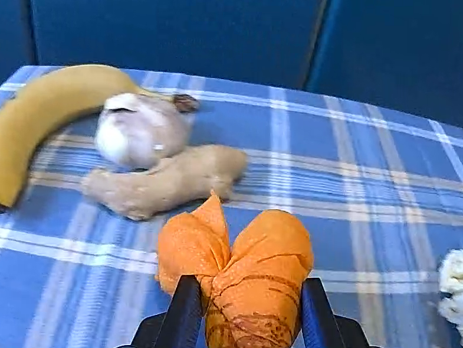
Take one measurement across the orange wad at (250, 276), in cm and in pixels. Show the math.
True size ~ 4.2 cm
Edges: (202, 306), (310, 240)
Size in pixels = sqrt((310 - 202)**2 + (306 - 240)**2) = 127 px
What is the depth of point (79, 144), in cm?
22.0
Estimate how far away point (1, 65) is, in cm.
37.0
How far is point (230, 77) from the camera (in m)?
0.484
